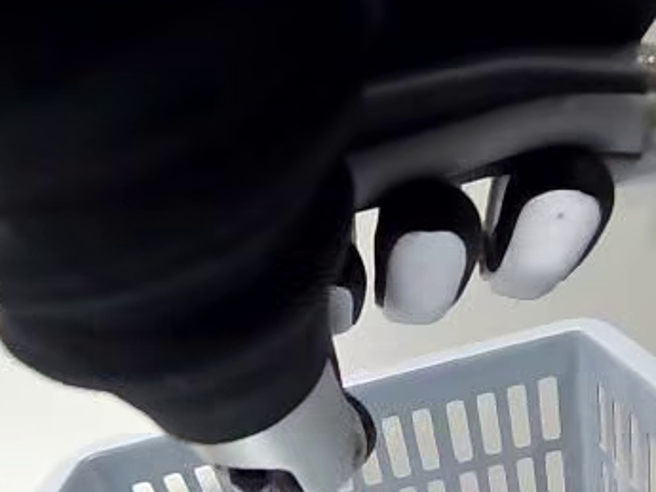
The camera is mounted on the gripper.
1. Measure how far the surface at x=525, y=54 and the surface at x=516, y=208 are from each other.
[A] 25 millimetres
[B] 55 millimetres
[A]
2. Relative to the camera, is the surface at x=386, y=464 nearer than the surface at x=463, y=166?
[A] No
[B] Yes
[A]
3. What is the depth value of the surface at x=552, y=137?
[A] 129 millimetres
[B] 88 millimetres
[B]
